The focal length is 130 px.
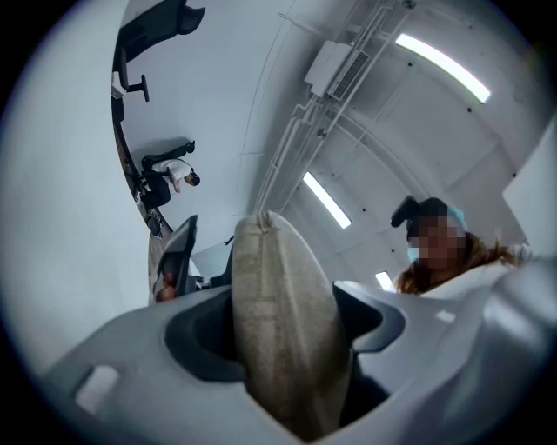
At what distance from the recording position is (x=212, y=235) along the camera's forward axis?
14.289ft

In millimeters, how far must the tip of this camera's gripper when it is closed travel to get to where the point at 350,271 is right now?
3728

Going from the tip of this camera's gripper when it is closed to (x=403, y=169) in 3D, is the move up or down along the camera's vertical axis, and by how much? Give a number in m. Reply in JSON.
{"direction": "up", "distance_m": 0.825}

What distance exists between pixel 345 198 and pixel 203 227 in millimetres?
3963

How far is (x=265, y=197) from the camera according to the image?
343.9 cm

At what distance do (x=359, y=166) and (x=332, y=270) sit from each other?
9.723 feet

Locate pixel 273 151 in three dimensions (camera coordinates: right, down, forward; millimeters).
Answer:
(-273, -1655, 2949)

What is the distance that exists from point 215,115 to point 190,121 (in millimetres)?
389

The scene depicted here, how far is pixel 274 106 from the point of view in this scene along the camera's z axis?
194.0 cm

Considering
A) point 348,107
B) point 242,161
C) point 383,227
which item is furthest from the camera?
point 242,161

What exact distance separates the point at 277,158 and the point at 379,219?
2391 mm

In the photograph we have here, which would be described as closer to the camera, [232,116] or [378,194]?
[232,116]

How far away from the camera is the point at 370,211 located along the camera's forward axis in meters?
2.297

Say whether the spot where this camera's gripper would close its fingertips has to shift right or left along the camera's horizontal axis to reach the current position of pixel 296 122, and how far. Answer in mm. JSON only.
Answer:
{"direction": "right", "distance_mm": 183}

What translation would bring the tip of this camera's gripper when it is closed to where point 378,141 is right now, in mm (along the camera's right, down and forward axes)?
(1383, -1234, 1429)

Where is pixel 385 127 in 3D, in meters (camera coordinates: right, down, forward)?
(1.547, -1.425, 1.454)

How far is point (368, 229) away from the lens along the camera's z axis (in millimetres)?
2432

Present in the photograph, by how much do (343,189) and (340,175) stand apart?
29.9 cm

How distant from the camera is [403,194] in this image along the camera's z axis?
1.706m

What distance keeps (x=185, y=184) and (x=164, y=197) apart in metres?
0.851

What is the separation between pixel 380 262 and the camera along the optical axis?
93.85 inches

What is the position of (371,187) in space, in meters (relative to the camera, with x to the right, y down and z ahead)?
(1.586, -0.602, 2.127)

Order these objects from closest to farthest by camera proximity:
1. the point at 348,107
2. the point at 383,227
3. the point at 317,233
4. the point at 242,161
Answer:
the point at 348,107 < the point at 383,227 < the point at 242,161 < the point at 317,233

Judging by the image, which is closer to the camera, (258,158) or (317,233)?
(258,158)

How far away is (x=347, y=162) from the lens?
2.301 m

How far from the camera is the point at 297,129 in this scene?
2.026 meters
